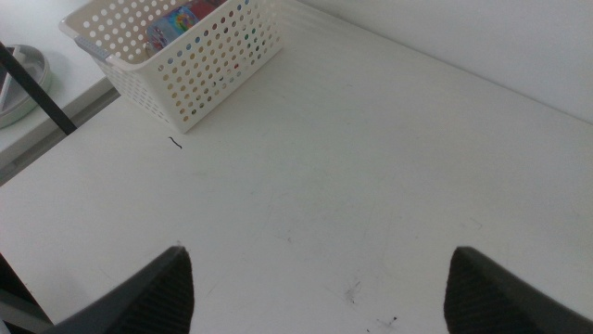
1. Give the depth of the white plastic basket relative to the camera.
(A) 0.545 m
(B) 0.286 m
(A)
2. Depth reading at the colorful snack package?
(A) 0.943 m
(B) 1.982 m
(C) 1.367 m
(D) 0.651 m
(D)
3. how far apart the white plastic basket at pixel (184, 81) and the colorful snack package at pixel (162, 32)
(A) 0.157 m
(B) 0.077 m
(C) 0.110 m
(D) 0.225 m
(A)
